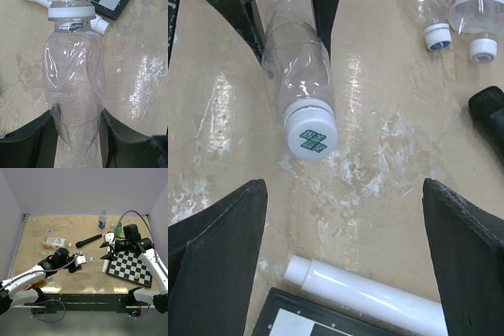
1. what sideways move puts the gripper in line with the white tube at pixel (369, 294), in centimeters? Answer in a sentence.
The arm's lateral step to align the jaws with the white tube at pixel (369, 294) is 2.2 centimetres right.
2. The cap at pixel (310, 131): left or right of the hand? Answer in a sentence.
Aligning the TCP with the cap at pixel (310, 131) requires a shift to the left.
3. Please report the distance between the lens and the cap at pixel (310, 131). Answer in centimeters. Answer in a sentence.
In camera coordinates, the cap at pixel (310, 131) has a depth of 20.3 centimetres.
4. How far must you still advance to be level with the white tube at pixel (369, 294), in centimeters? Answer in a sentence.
The white tube at pixel (369, 294) lies ahead of the gripper tips, along the gripper axis, by 3.5 centimetres.
